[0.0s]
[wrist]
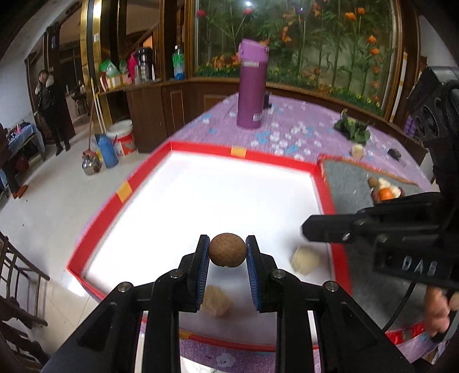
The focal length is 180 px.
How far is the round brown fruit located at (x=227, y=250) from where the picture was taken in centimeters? 10.9
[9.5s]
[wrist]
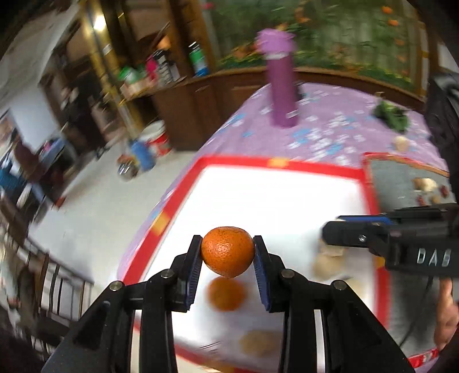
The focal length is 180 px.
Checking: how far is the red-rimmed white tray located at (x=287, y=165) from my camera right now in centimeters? 24.1
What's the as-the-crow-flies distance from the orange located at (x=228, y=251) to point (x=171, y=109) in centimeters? 161.4
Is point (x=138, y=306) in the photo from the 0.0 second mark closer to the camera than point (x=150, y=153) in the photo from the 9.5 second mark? yes
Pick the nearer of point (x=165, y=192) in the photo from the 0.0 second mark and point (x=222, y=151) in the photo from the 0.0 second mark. point (x=165, y=192) in the photo from the 0.0 second mark
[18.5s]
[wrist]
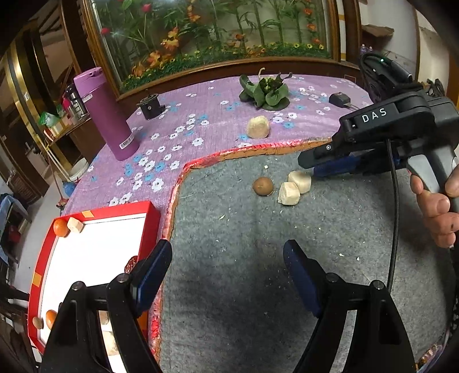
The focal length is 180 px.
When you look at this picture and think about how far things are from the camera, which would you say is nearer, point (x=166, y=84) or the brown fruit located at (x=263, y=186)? brown fruit located at (x=263, y=186)
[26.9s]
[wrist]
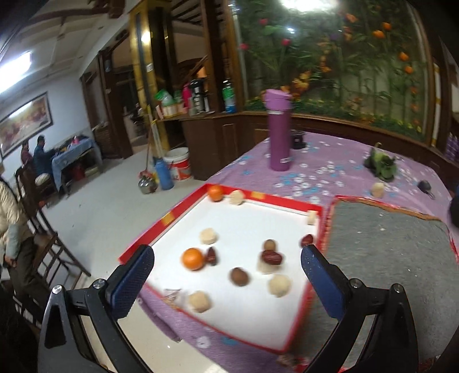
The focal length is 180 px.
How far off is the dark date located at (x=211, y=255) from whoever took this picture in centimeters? 23.8
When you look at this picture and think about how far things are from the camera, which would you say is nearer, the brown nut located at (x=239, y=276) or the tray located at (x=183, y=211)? brown nut
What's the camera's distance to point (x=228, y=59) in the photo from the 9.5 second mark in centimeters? 113.0
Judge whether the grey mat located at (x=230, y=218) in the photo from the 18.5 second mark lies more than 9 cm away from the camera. yes
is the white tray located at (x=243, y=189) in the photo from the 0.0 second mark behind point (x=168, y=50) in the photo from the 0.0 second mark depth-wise no
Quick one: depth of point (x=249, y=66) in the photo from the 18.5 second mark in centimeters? 98.3
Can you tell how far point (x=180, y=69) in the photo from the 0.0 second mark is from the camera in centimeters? 115.7
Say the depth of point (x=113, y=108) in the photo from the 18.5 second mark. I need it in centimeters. 26.5
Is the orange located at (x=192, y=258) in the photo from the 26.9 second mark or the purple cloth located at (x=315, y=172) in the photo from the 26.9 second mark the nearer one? orange
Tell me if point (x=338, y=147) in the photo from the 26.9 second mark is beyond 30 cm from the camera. yes
